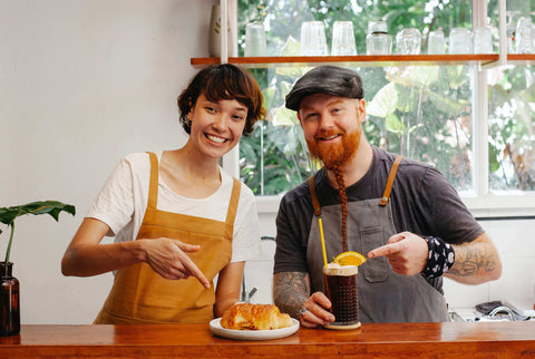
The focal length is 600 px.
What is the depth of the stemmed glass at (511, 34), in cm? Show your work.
Edges: (512, 11), (512, 53)
Real size ≈ 21.0 cm
Apparent size = 53 - 11 = 42 px
Depth = focal length · real size / apparent size = 600 · 21.0 / 42 = 300.0 cm
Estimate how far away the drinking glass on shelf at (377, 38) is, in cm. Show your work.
Edges: (379, 21), (379, 54)
Real size ≈ 16.5 cm
Apparent size = 54 - 21 = 33 px
Depth = focal length · real size / apparent size = 600 · 16.5 / 33 = 300.0 cm
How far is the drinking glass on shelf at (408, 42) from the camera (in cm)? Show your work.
Edges: (408, 27), (408, 54)
Real size ≈ 13.5 cm
Apparent size = 54 - 27 = 27 px
Depth = focal length · real size / apparent size = 600 · 13.5 / 27 = 300.0 cm
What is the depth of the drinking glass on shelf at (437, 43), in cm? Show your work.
Edges: (436, 30), (436, 54)
Real size ≈ 12.2 cm
Apparent size = 54 - 30 = 24 px
Depth = focal length · real size / apparent size = 600 · 12.2 / 24 = 305.0 cm
